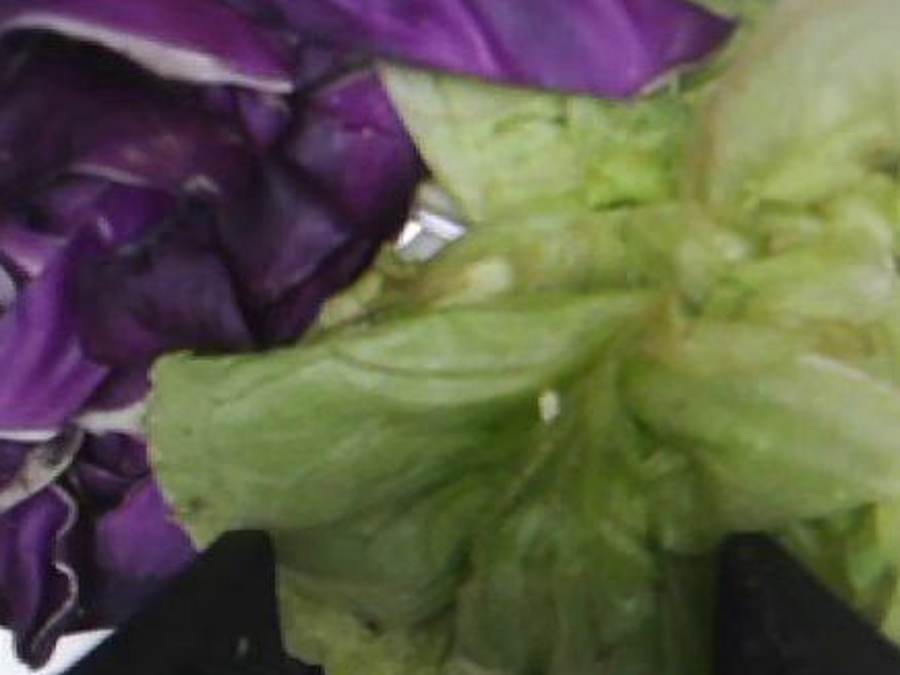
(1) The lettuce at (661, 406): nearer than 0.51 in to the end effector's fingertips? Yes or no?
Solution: No
